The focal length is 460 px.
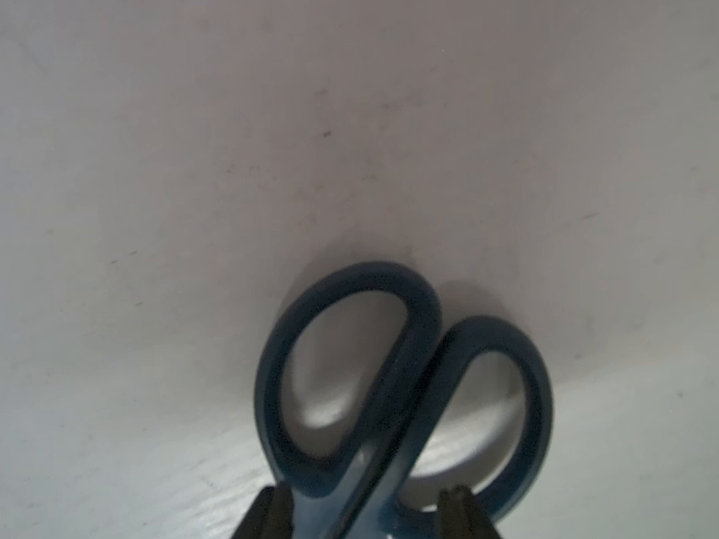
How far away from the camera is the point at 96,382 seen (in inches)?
4.43

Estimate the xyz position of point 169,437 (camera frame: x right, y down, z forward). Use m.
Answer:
(-0.048, 0.040, 0.117)

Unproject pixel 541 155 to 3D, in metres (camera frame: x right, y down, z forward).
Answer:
(0.040, -0.024, 0.100)

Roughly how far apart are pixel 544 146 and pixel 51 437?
13.6cm

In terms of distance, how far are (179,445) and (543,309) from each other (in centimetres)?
9.5

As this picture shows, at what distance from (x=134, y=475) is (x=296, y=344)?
0.179ft

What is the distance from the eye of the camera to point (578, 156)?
0.328 ft

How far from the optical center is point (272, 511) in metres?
0.085

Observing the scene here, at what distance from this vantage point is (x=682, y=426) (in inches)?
4.52

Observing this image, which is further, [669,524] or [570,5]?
[669,524]

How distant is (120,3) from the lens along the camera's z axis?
0.305 feet

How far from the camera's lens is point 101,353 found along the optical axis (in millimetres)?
111

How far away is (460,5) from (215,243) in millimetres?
72

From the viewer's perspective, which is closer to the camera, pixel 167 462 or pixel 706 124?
pixel 706 124

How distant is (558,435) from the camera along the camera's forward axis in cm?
11.6

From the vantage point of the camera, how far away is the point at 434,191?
0.335 feet

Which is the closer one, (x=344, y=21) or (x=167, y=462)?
(x=344, y=21)
